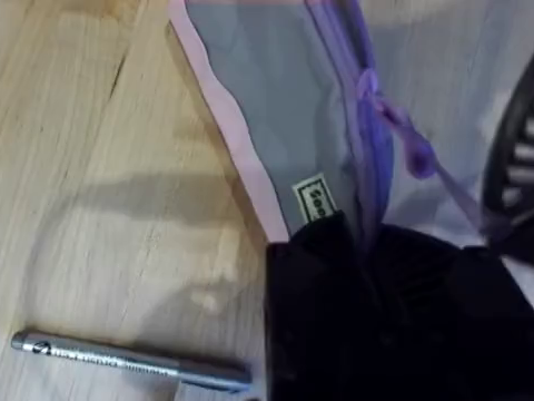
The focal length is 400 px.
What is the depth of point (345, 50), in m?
0.177
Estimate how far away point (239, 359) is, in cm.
25.3
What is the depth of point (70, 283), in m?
0.248
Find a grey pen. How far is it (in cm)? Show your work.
Pixel: (206, 374)
Opposite edges: (11, 340), (251, 383)
Size in the image = √((251 − 11)² + (383 − 340)²) = 244 px
Real size ≈ 14.2 cm
Depth = focal length × real size / size in the image = 400 × 14.2 / 244 = 23.3 cm
